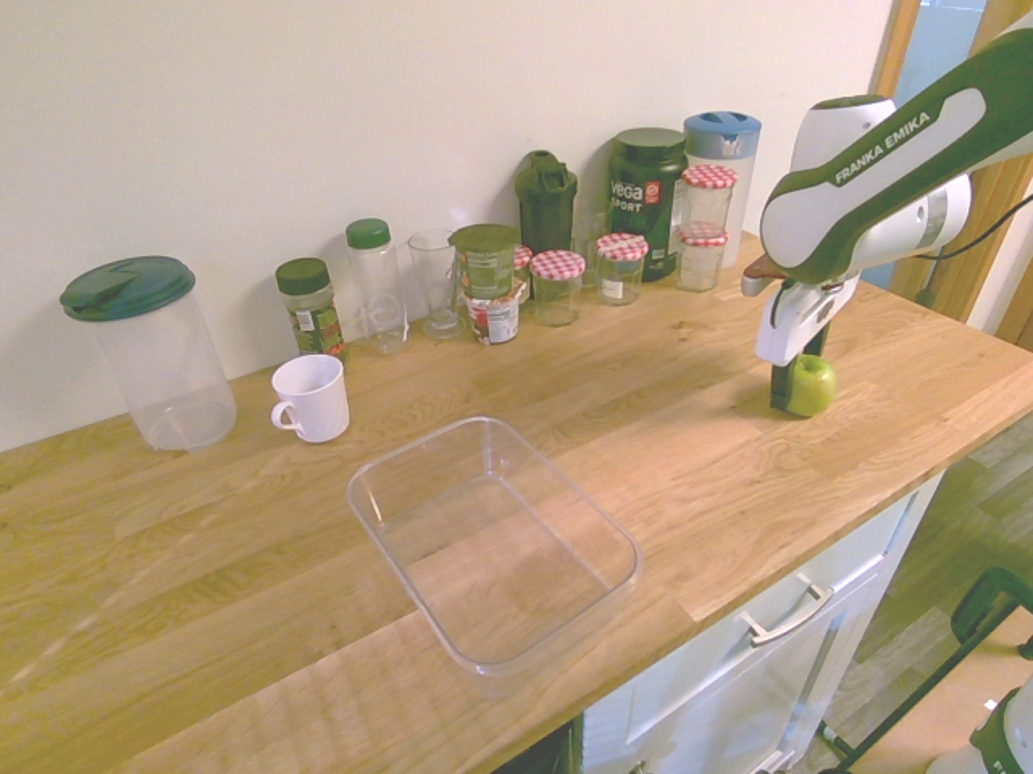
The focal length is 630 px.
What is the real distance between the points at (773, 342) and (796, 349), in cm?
3.7
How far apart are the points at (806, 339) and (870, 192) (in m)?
0.26
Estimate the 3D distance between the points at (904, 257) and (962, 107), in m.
0.18
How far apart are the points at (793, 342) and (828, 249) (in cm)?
17.4
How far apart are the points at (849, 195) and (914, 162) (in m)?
0.05
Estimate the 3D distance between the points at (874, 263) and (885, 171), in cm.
11.3
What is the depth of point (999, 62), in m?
0.38
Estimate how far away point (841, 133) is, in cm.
58.3
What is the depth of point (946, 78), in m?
0.41
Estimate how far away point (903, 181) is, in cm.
44.4
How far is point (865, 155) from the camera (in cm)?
46.5
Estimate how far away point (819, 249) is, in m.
0.52
